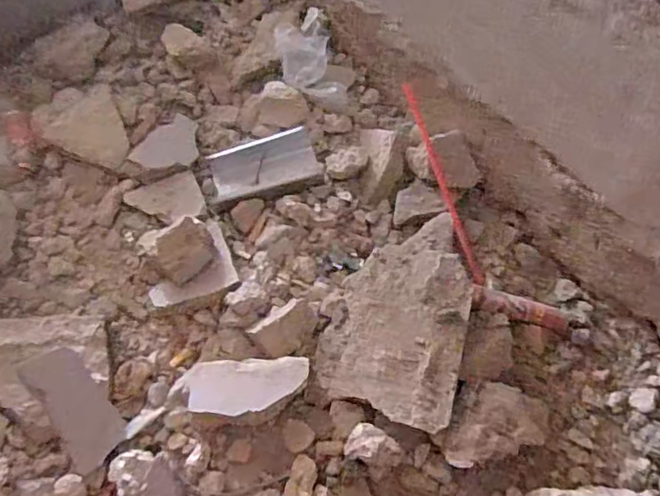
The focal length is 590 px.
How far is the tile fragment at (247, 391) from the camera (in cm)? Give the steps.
Edge pixels: (185, 385), (308, 378)
True span ~ 12.7 cm
Apparent span = sqrt((308 - 185)**2 + (385 - 378)**2) = 123 px
Depth = focal length * true span / apparent span = 590 * 12.7 / 123 = 60.9 cm
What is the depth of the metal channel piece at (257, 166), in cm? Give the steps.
Edge pixels: (211, 200), (322, 167)
True span ~ 15.5 cm
Apparent span = sqrt((322 - 211)**2 + (200 - 167)**2) = 116 px
Depth = focal length * true span / apparent span = 590 * 15.5 / 116 = 78.8 cm
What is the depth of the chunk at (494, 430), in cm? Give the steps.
Edge pixels: (441, 435), (546, 435)
True span ~ 10.9 cm
Apparent span = 546 - 441 = 105 px
Depth = focal length * true span / apparent span = 590 * 10.9 / 105 = 61.2 cm
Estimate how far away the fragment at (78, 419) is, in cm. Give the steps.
Edge pixels: (36, 355), (101, 464)
True span ~ 13.8 cm
Apparent span = sqrt((101 - 36)**2 + (464 - 355)**2) = 127 px
Depth = focal length * true span / apparent span = 590 * 13.8 / 127 = 64.1 cm
